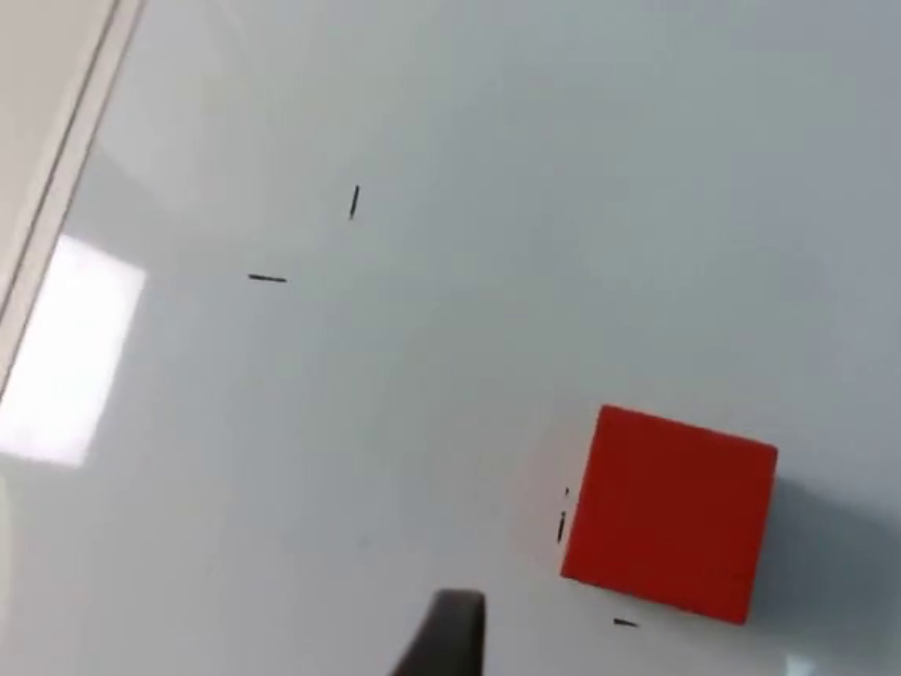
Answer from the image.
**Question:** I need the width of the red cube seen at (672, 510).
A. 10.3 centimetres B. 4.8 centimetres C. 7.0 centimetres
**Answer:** B

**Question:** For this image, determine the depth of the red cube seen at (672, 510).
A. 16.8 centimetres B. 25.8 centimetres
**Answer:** B

